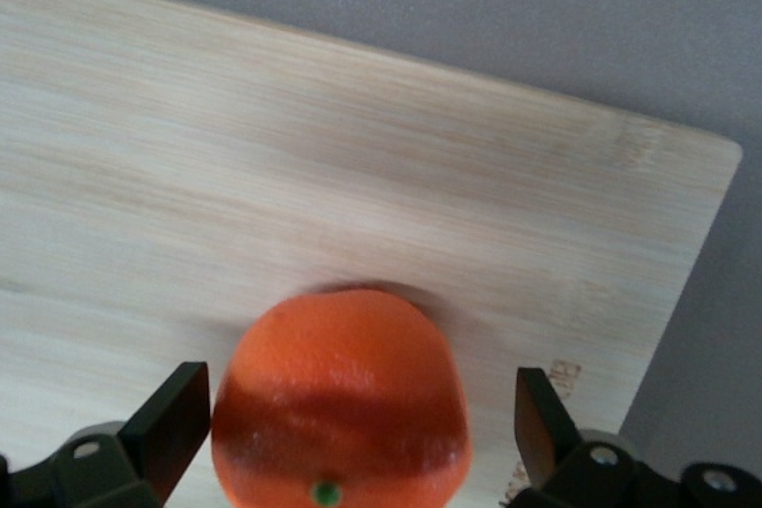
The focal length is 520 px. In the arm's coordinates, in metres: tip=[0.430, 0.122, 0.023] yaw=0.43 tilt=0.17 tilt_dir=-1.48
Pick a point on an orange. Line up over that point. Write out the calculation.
Orange: at (338, 369)
Going straight down, the gripper lands at: (363, 395)
Offset right in the image ~ -0.003 m
Offset up in the image ~ 0.025 m
Image right, in the arm's axes = (cos(yaw), sin(yaw)) = (cos(0.43), sin(0.43)) = (0.909, 0.417)
Image up, in the arm's axes = (-sin(yaw), cos(yaw)) = (-0.417, 0.909)
Move = offset right * image right + offset up * image up = -0.003 * (0.909, 0.417) + 0.025 * (-0.417, 0.909) = (-0.013, 0.021) m
New position = tip + move = (0.430, 0.122) + (-0.013, 0.021) = (0.417, 0.143) m
Distance to move = sqrt((-0.013)**2 + 0.021**2) = 0.025 m
Lined up to begin with (within 0.02 m)? 0.025 >= 0.02, so no
